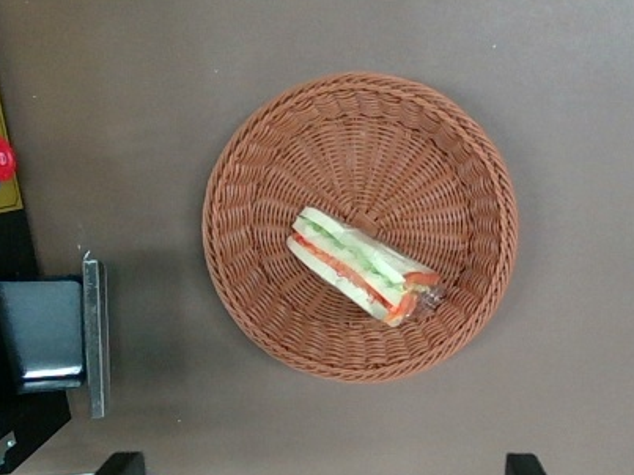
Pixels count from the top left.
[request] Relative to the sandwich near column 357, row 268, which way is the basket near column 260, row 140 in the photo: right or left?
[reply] left
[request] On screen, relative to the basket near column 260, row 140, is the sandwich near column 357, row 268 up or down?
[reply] down
